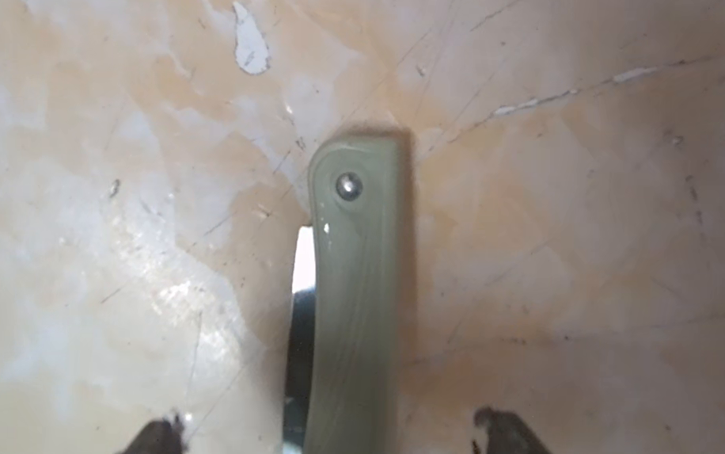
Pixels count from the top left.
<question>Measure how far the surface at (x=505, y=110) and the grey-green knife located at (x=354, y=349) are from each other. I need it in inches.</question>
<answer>2.4 in.</answer>
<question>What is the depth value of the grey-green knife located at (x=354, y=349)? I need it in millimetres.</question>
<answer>122 mm.</answer>
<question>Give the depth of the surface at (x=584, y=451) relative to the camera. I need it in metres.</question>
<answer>0.136 m.</answer>
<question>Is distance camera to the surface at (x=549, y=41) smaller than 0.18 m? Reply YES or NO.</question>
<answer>YES.</answer>
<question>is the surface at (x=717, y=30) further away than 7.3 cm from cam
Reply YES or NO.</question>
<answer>YES.</answer>
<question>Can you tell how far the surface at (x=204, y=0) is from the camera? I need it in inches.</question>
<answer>4.8 in.</answer>
